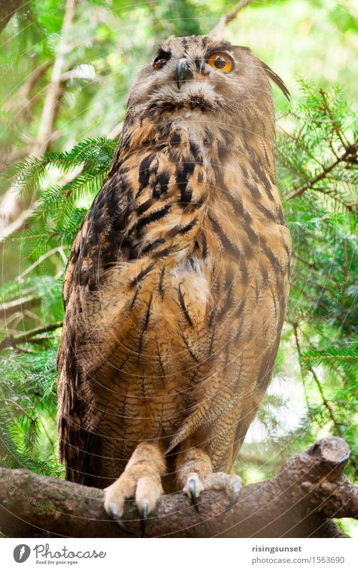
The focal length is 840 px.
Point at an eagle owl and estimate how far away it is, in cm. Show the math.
Pixel: (175, 282)
Edges: (121, 524), (219, 40)
Span in pixels = √((219 − 121)² + (524 − 40)²) = 494 px
Physical span ≈ 56.0 cm
Distance from the camera = focal length × physical span / span in pixels = 840 × 56.0 / 494 = 95.2 cm
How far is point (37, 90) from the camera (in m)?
0.928
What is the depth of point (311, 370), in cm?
91.5
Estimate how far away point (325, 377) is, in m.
0.921
